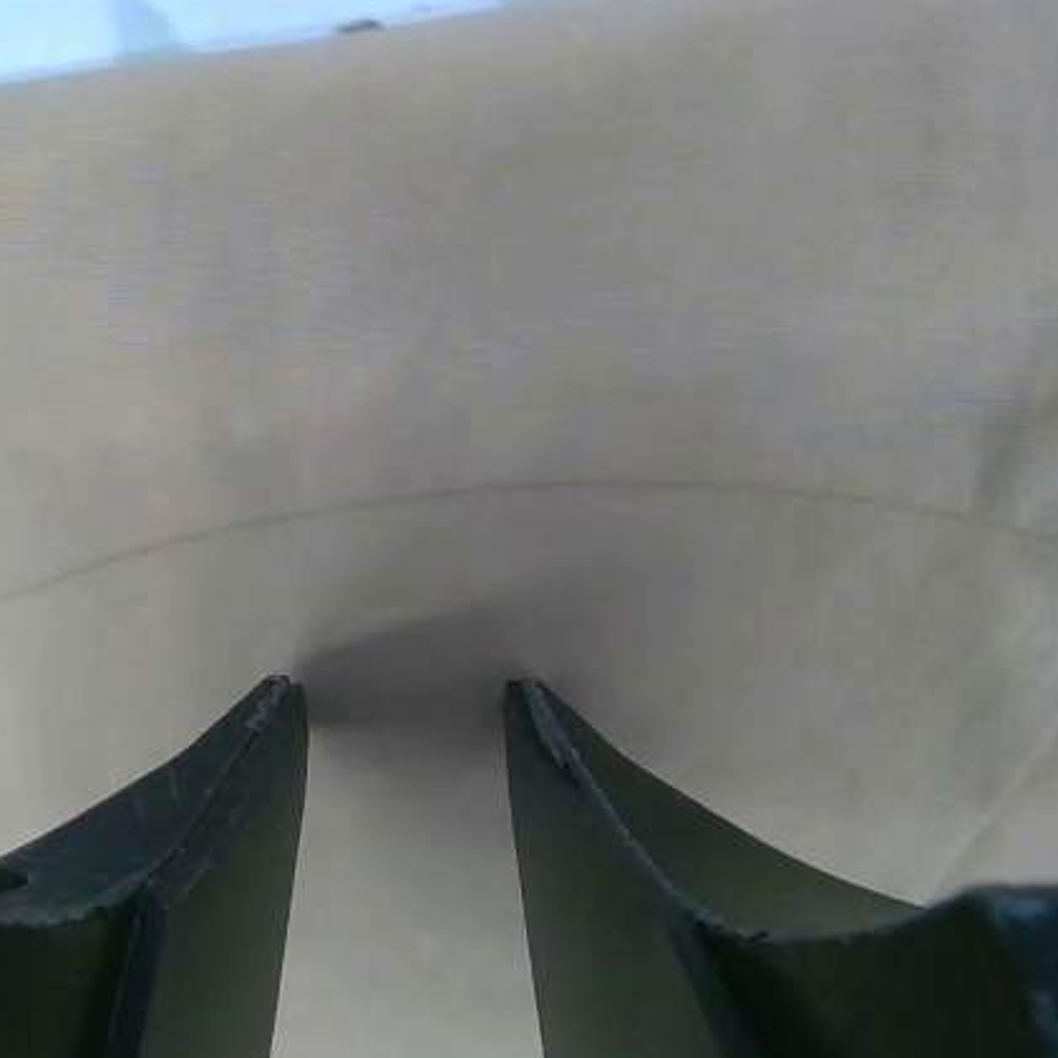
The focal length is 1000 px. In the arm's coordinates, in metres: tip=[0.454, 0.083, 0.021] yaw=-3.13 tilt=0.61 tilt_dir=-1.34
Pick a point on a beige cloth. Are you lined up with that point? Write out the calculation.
Beige cloth: at (696, 351)
Going straight down, the gripper lands at: (407, 686)
Offset right in the picture ~ 0.040 m
Offset up in the picture ~ 0.052 m
Picture right, in the arm's axes = (cos(yaw), sin(yaw)) = (cos(-3.13), sin(-3.13)) = (-1.000, -0.012)
Picture up, in the arm's axes = (-sin(yaw), cos(yaw)) = (0.012, -1.000)
Move = offset right * picture right + offset up * picture up = 0.040 * (-1.000, -0.012) + 0.052 * (0.012, -1.000) = (-0.039, -0.052) m
New position = tip + move = (0.454, 0.083) + (-0.039, -0.052) = (0.415, 0.031) m
Distance to move = sqrt((-0.039)**2 + (-0.052)**2) = 0.065 m
Lined up (within 0.02 m)? 0.065 >= 0.02, so no
